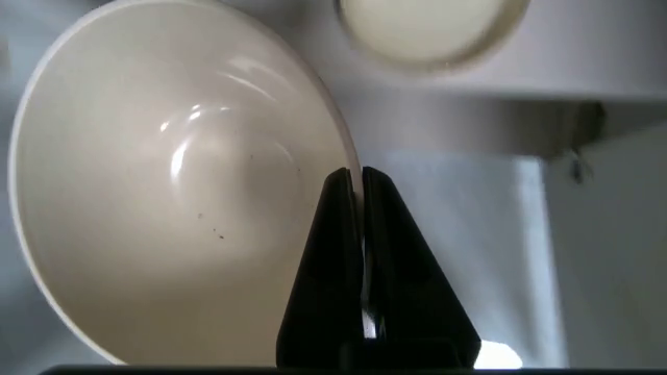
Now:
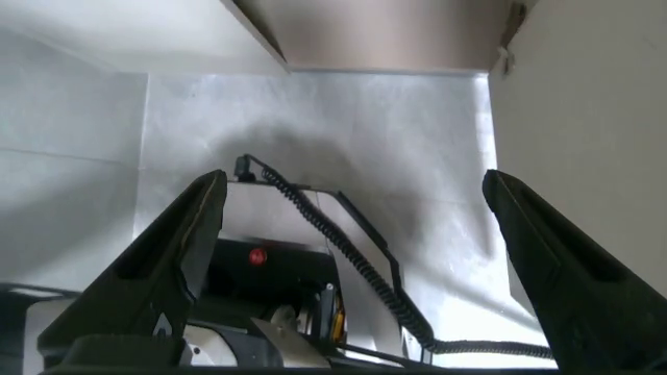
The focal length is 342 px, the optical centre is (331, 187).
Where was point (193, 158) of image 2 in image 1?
hidden
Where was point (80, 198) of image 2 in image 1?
hidden
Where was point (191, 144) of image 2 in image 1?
hidden
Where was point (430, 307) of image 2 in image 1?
out of view
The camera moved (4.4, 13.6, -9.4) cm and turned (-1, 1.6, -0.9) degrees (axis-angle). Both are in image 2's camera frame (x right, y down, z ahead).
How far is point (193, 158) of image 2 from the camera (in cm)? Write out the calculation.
Match in image 1: hidden, so can't triangulate
Depth: about 85.4 cm
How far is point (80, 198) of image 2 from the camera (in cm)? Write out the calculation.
Match in image 1: hidden, so can't triangulate
Depth: about 74.1 cm
